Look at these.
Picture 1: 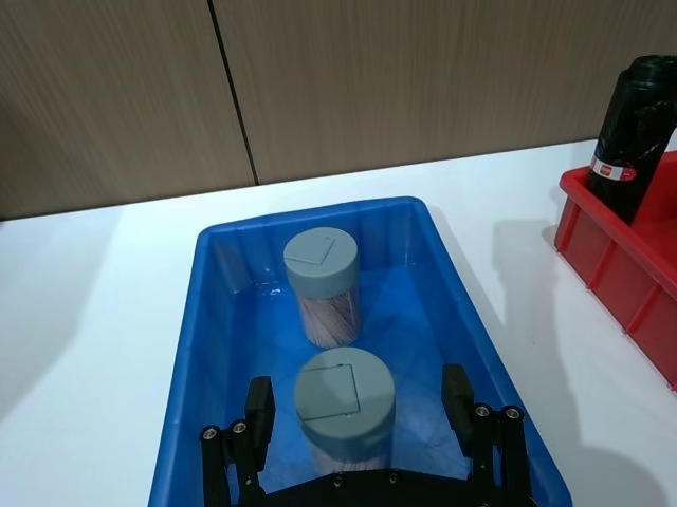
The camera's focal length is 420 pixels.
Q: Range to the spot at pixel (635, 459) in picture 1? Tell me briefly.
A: It's roughly 243 millimeters from the lens.
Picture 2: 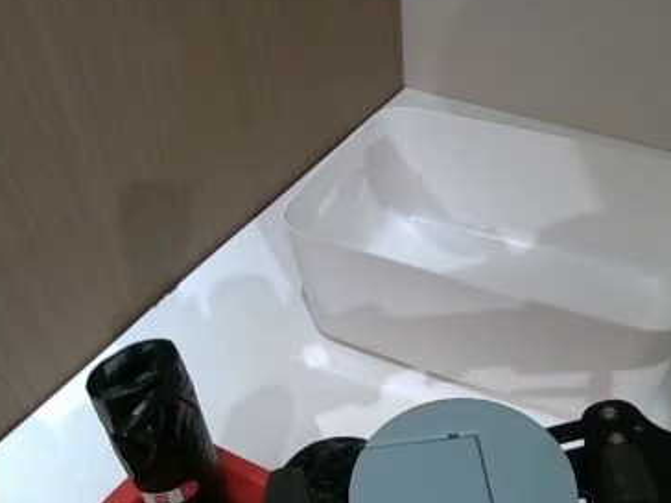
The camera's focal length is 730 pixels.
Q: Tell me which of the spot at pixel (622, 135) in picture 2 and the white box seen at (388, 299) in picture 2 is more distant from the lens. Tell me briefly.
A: That's the spot at pixel (622, 135) in picture 2.
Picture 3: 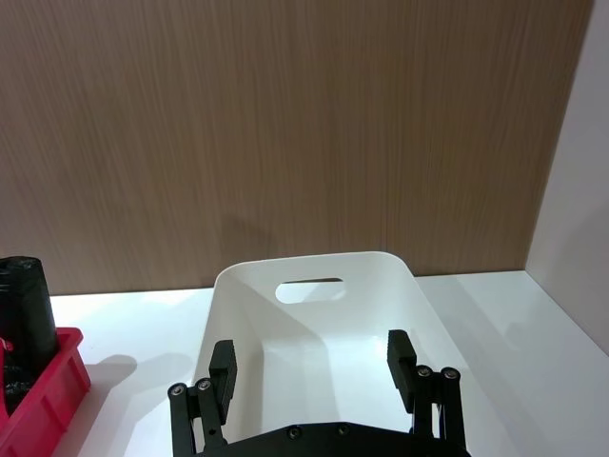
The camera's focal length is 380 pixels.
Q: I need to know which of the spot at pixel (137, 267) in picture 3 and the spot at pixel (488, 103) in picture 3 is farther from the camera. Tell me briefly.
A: The spot at pixel (137, 267) in picture 3 is more distant.
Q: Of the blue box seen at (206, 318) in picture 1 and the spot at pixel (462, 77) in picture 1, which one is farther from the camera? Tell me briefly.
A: The spot at pixel (462, 77) in picture 1 is farther.
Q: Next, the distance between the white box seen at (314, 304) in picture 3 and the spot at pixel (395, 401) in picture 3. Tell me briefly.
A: I'd say 131 millimeters.
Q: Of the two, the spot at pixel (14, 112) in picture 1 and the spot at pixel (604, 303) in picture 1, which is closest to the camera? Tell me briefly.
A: Looks like the spot at pixel (604, 303) in picture 1.
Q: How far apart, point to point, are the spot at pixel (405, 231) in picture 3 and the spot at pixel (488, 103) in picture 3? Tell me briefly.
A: Roughly 193 millimeters in a straight line.
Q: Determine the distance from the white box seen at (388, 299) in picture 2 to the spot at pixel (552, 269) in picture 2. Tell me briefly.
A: Just about 195 millimeters.
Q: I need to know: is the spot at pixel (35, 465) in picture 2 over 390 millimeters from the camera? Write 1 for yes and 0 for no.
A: 1
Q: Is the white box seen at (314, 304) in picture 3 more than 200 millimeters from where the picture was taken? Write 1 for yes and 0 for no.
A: 1
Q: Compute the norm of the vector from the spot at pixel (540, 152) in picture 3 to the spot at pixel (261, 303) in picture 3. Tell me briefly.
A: approx 402 millimeters
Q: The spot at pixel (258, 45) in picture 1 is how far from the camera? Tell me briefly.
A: The camera is 405 millimeters from the spot at pixel (258, 45) in picture 1.
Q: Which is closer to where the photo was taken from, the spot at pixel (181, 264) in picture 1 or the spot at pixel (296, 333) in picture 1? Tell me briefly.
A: The spot at pixel (296, 333) in picture 1.
